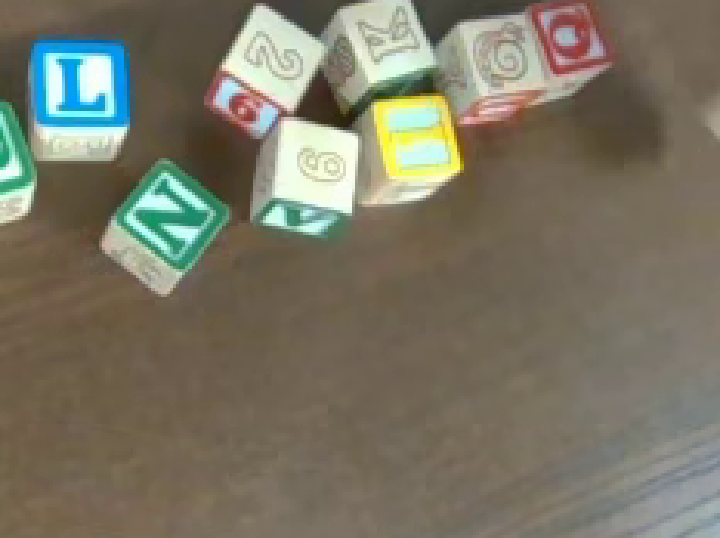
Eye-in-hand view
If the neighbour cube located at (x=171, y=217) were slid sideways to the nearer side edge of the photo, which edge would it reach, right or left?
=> Left.
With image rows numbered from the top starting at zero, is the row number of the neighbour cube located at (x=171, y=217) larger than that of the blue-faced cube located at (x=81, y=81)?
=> Yes.
